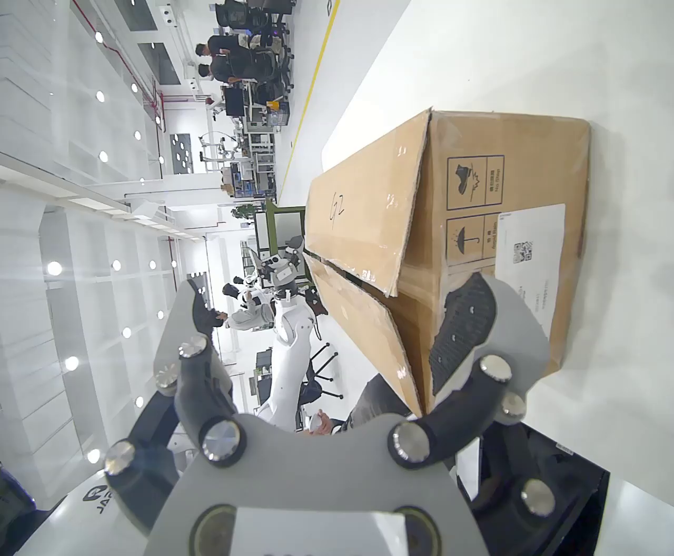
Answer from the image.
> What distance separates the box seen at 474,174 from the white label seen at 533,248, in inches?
Roughly 3.4 inches
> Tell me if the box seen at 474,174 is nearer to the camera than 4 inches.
No
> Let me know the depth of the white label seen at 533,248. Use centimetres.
Roughly 19.1 centimetres
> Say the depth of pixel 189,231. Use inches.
Roughly 255.1 inches
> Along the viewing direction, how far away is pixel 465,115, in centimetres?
Roughly 15.2 centimetres
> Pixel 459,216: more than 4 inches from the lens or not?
Yes
